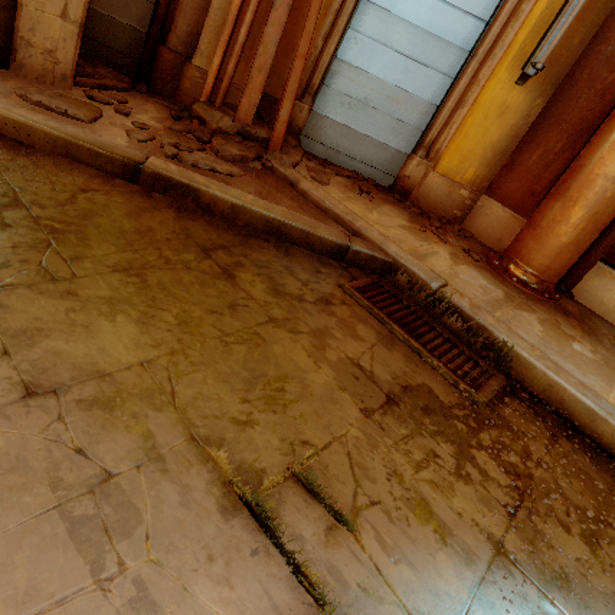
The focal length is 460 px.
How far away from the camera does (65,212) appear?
240cm

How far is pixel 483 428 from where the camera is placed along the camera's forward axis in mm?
2620

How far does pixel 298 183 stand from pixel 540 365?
7.33 ft

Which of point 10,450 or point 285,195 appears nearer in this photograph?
point 10,450

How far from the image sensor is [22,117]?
271 centimetres

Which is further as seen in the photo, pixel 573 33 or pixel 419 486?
pixel 573 33

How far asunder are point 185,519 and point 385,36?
449 cm

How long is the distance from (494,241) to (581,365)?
72.7 inches

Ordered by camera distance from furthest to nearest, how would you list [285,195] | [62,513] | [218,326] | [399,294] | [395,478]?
1. [285,195]
2. [399,294]
3. [218,326]
4. [395,478]
5. [62,513]

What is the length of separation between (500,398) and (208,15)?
3.86 meters

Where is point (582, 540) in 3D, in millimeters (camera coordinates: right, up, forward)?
(1213, -1026, 2285)

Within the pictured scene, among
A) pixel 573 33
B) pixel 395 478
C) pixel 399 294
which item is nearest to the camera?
pixel 395 478

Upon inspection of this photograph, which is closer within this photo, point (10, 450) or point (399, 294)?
point (10, 450)

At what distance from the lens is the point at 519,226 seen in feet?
15.7

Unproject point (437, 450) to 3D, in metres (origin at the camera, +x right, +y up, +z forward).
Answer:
(0.60, -0.66, 2.30)

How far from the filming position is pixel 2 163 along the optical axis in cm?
248

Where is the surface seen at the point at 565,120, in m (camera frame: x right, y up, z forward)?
(2.40, 1.77, 4.39)

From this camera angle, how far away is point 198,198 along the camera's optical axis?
3090 mm

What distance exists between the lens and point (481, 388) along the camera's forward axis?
2.88m

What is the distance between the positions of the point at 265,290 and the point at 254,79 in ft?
7.34

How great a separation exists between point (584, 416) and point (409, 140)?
3123 millimetres

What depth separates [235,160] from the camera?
3.82 m

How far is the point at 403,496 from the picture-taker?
1982mm
